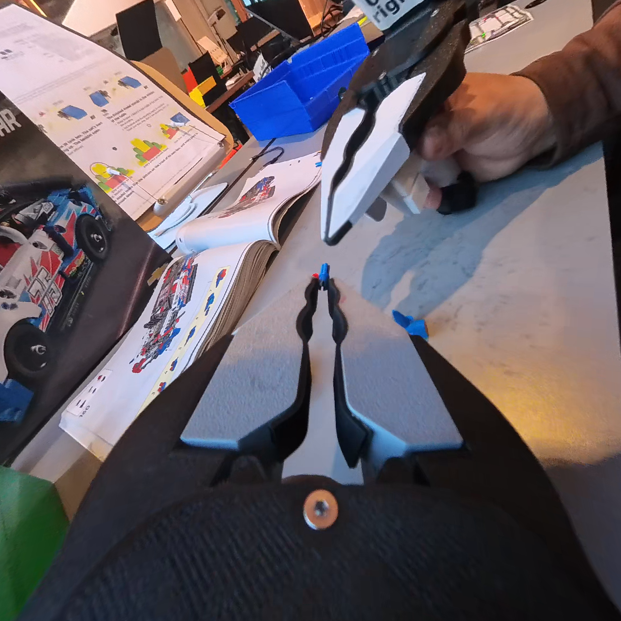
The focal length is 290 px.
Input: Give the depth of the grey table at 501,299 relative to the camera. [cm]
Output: 17.9
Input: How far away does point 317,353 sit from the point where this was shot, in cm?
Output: 22.6
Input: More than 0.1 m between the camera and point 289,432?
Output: Nope
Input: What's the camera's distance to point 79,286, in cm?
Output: 37.9
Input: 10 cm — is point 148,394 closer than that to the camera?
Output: Nope
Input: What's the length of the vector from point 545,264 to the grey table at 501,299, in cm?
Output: 3.6
